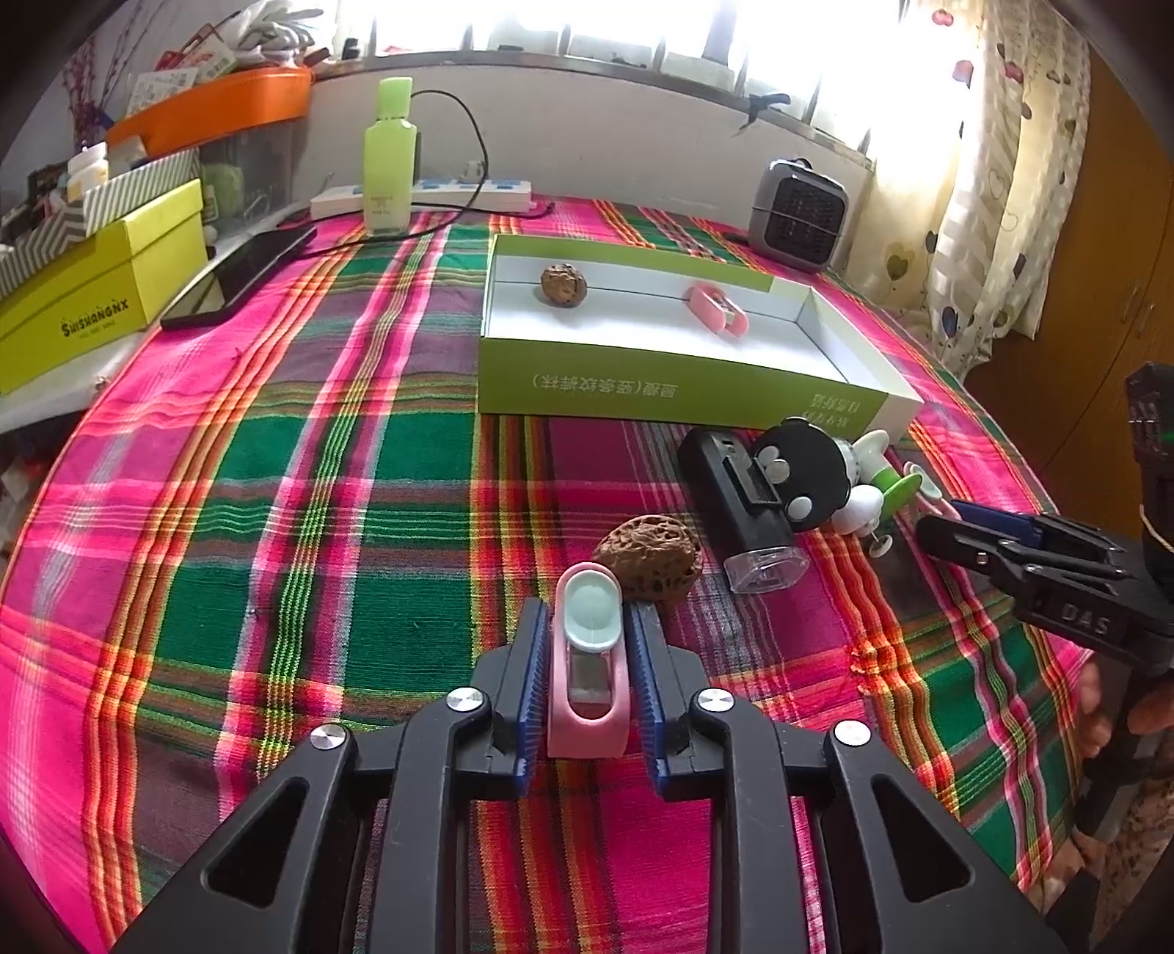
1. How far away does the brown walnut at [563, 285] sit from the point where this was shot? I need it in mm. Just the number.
245
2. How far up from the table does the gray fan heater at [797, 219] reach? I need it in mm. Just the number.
117
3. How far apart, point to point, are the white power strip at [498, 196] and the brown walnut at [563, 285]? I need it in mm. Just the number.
266
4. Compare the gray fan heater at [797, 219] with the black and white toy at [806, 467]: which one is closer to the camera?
black and white toy
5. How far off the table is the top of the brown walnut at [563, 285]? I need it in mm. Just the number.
24
